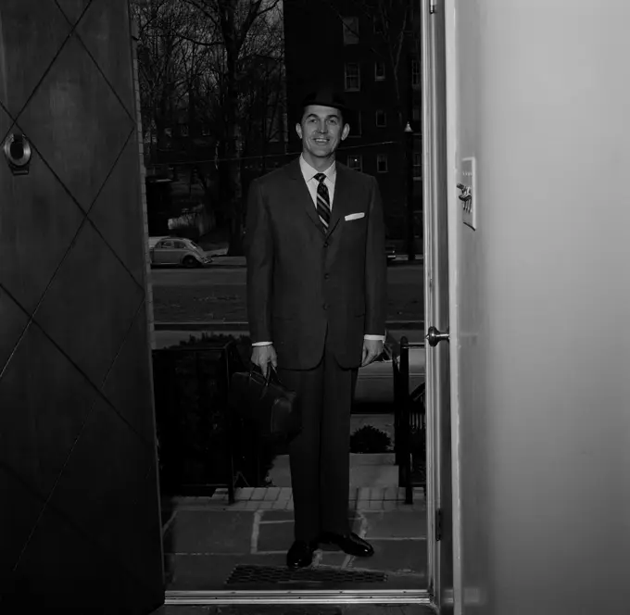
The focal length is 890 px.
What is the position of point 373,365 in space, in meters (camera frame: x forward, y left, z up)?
(13.00, -0.86, -0.84)

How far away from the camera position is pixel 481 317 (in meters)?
2.15

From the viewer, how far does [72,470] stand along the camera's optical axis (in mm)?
3080

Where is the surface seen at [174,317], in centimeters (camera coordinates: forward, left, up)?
(2138, 337, -23)

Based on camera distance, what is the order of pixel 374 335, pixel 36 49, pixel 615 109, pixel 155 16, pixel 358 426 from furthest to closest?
1. pixel 155 16
2. pixel 358 426
3. pixel 374 335
4. pixel 36 49
5. pixel 615 109

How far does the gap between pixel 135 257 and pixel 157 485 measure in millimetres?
937

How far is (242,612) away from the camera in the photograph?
3674mm

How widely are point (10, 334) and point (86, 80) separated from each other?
93 cm

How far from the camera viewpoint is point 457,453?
103 inches

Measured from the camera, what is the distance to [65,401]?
3.04m

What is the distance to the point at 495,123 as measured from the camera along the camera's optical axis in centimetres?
192

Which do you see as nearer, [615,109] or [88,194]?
[615,109]

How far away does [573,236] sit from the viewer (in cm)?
178

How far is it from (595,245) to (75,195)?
1.90 metres

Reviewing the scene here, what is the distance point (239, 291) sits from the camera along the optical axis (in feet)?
68.7

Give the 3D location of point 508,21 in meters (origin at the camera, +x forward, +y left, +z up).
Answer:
(1.82, -0.40, 0.59)

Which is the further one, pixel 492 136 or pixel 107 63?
pixel 107 63

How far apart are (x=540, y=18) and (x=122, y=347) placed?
206cm

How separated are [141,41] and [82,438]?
8.80m

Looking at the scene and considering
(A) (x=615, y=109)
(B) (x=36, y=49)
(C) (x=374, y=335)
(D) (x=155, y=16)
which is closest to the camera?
(A) (x=615, y=109)

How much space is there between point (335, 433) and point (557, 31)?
270 cm

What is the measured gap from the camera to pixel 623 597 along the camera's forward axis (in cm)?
178

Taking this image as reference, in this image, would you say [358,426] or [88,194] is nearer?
[88,194]
